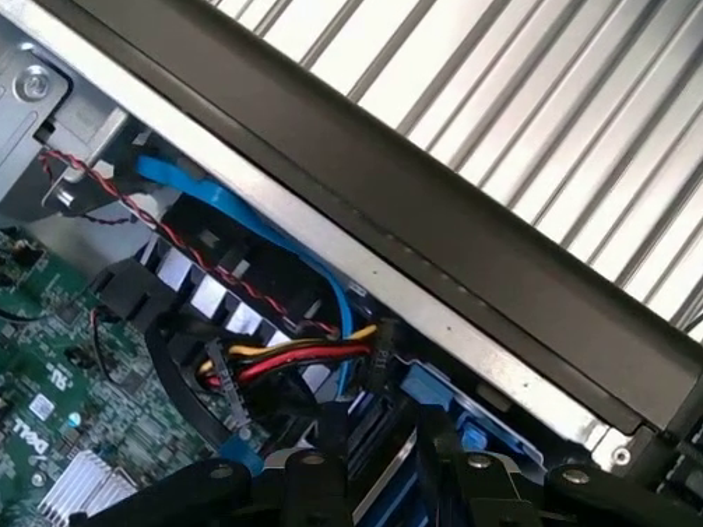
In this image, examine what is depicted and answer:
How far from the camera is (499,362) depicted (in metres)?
0.165

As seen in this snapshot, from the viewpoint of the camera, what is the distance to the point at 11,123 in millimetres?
262

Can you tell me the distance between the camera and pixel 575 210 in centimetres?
34.8

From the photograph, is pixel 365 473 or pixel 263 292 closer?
pixel 365 473

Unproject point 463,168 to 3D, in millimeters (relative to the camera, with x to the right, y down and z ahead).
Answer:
(72, -61, 355)

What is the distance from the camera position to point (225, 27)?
186 millimetres

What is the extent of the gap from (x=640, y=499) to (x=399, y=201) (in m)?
0.104

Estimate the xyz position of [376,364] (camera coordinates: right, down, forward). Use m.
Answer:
(0.008, 0.031, 0.168)

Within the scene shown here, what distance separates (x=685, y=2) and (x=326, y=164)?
323mm

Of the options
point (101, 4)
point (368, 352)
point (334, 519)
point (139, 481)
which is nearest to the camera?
point (334, 519)

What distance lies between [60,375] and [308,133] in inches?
9.88

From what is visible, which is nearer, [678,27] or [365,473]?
[365,473]

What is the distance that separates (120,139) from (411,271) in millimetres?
115

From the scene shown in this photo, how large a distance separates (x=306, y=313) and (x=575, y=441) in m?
0.114

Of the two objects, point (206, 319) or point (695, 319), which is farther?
point (695, 319)

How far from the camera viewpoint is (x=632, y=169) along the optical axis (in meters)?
0.348

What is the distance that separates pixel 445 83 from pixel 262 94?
0.214 meters

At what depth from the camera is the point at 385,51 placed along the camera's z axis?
0.367 m

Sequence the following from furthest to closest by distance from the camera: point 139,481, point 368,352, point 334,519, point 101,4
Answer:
point 139,481
point 101,4
point 368,352
point 334,519

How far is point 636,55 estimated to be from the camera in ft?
1.171

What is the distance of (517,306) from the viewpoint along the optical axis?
6.50 inches

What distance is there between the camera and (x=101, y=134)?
0.192 metres

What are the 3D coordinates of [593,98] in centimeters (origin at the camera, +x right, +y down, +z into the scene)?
(15.5, -10.6, 35.5)
